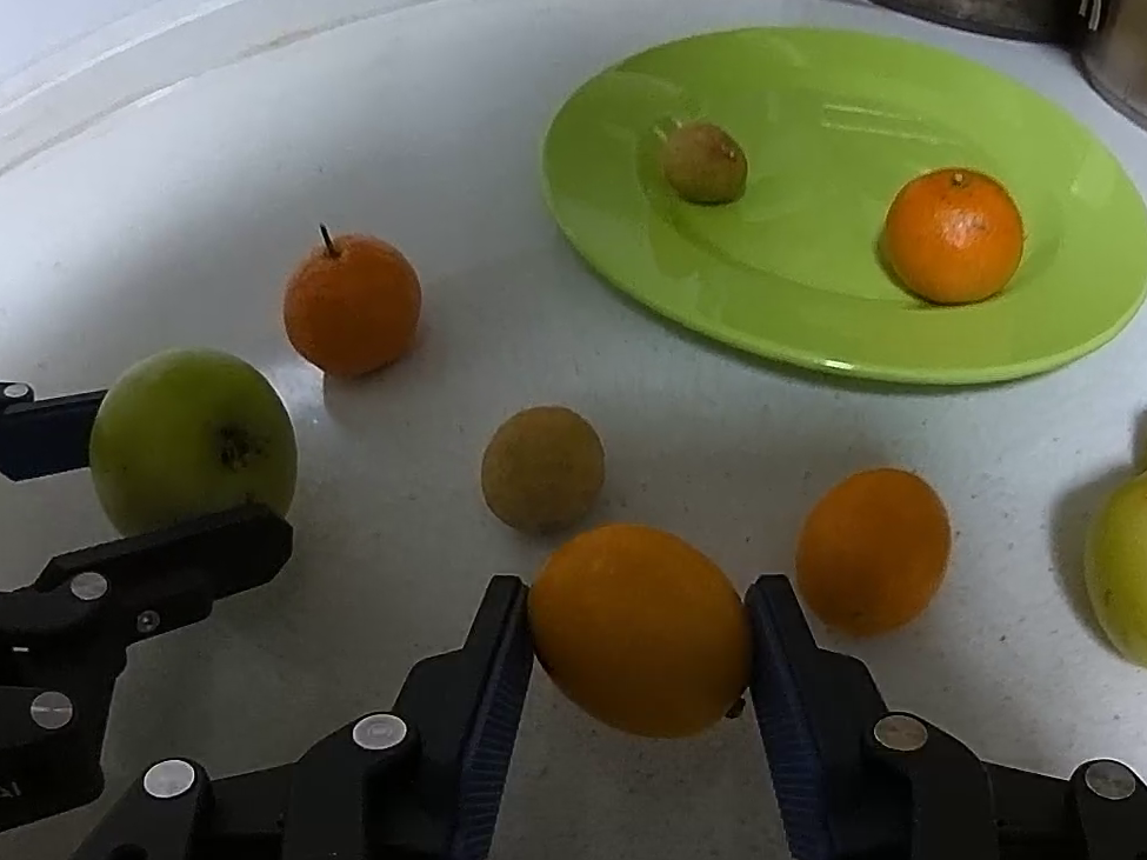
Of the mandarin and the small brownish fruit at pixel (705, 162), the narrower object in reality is the small brownish fruit.
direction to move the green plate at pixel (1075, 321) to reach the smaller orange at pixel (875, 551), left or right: left
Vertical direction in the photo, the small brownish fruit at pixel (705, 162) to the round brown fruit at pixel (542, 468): down.
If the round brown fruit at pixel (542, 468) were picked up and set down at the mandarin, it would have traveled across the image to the right.
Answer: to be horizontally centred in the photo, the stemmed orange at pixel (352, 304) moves right.
